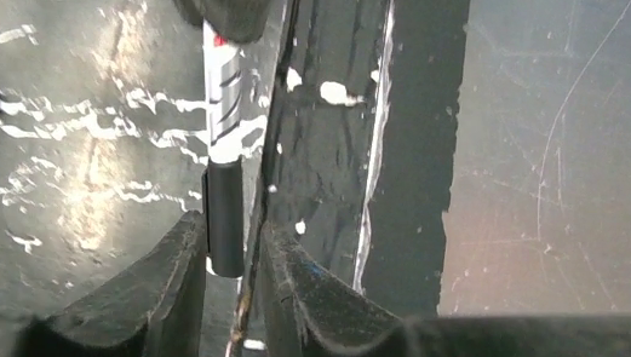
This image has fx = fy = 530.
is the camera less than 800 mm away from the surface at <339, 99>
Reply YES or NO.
YES
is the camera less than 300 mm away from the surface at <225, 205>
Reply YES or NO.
YES
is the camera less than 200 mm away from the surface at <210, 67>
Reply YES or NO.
YES
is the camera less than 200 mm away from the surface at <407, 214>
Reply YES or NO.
NO
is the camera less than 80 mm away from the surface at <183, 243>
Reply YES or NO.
NO
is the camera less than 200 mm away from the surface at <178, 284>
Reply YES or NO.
YES
